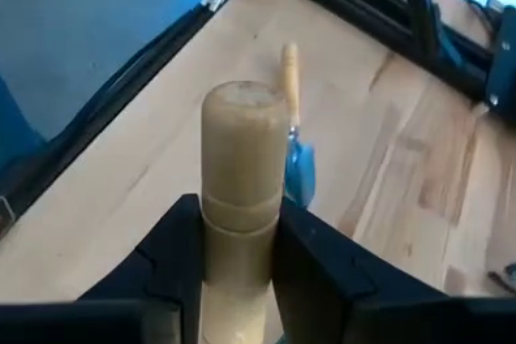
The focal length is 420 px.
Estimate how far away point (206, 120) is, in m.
0.09
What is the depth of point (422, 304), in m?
0.04
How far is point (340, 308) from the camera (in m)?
0.06
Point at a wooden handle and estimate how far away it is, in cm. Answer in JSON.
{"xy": [245, 110], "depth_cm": 8.0}
